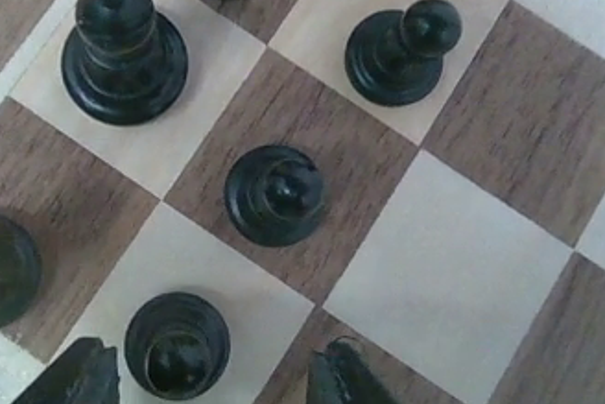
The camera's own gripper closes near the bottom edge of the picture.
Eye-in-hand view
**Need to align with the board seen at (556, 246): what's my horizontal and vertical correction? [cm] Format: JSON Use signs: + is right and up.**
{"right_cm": 5.4, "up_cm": 0.4}

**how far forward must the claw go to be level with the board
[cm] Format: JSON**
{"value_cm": 2.7}

